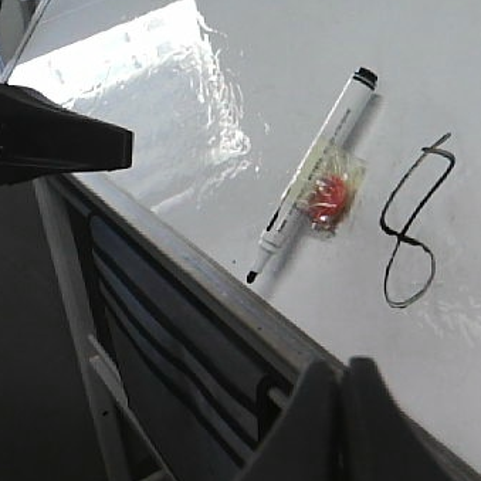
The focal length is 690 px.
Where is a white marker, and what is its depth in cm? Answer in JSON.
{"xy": [355, 95], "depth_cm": 39.1}
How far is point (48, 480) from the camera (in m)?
1.23
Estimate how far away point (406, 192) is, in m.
0.37
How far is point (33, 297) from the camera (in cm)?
110.1
